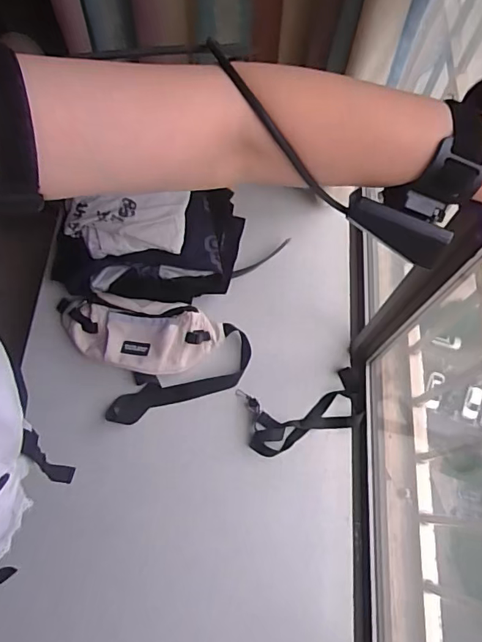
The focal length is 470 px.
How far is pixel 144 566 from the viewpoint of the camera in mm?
868

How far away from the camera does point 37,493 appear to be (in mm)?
867

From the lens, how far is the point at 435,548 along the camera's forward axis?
0.89m

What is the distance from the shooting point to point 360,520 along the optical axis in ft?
3.06

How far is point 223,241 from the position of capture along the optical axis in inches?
42.34

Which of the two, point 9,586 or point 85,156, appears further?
point 9,586

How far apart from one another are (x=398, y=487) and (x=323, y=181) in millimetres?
823

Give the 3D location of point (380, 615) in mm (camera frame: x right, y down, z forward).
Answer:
(255, 539, 867)

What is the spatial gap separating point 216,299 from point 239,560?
55.1 cm

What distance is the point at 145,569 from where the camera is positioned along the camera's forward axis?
0.87 meters

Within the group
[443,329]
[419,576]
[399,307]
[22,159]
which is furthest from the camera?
[443,329]

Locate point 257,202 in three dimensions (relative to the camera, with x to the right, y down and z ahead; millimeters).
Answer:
(39, -284, 1137)

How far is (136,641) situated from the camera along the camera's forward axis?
0.80 m

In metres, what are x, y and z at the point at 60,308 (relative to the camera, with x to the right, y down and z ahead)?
(-0.396, -0.028, 1.041)

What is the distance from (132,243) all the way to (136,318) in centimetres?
15.9

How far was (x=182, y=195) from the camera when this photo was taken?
99.8 centimetres

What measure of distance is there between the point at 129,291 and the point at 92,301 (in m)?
0.08

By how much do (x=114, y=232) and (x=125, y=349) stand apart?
9.40 inches

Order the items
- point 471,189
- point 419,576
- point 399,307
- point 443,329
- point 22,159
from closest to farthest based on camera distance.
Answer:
1. point 22,159
2. point 471,189
3. point 399,307
4. point 419,576
5. point 443,329

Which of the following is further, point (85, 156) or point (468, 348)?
point (468, 348)

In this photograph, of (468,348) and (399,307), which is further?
(468,348)

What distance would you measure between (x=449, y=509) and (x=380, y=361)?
0.31 metres

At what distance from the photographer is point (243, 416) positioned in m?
0.97
